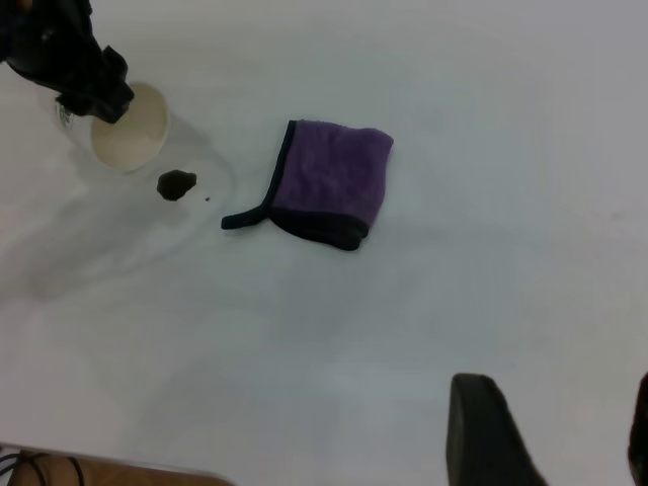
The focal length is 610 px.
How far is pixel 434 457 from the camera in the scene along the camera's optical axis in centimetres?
46.2

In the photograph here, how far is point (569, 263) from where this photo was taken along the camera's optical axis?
21.15 inches

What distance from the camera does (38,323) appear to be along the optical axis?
54.3cm

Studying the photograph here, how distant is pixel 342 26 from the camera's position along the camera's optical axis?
71.3cm

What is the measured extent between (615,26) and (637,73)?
0.072m

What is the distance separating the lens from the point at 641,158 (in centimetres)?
58.9

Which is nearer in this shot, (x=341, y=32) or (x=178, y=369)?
(x=178, y=369)

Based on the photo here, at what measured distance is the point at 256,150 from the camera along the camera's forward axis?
2.059 feet

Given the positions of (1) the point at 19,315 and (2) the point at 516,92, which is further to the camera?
(2) the point at 516,92

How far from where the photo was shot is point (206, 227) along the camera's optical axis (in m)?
0.583

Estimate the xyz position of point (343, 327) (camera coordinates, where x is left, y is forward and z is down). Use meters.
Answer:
(-0.021, 0.521, 0.067)

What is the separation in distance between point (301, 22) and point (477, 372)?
1.483ft

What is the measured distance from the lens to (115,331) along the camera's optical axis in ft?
1.754

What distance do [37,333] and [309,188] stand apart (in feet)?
0.889

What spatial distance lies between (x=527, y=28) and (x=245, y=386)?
0.497 metres

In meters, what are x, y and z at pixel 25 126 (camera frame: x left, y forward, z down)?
(0.313, 0.665, -0.131)

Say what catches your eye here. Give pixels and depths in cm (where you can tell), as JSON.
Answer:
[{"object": "stain", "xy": [176, 184], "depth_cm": 61.1}, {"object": "rag", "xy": [334, 182], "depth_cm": 57.8}, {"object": "cup", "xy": [127, 127]}]

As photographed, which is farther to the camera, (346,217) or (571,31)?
(571,31)
